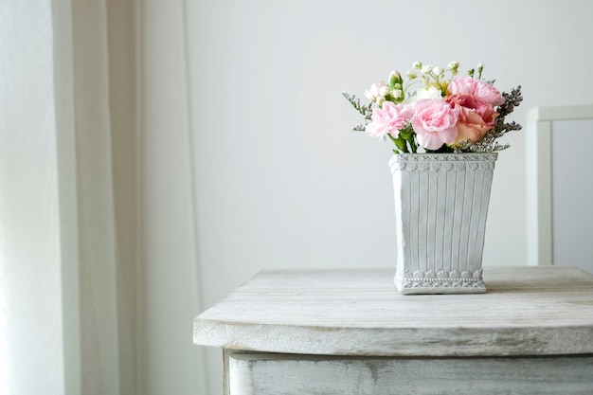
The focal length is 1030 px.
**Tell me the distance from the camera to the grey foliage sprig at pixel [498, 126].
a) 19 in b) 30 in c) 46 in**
c

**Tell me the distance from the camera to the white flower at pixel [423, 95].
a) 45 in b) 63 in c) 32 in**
a

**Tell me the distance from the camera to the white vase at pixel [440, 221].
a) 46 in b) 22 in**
a

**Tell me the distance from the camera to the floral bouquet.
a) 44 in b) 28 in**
a

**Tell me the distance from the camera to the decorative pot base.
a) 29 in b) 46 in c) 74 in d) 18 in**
b

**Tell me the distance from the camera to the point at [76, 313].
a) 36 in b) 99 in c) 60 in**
c

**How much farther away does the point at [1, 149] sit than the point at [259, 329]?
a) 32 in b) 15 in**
b

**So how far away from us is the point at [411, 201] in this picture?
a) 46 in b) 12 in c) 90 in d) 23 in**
a

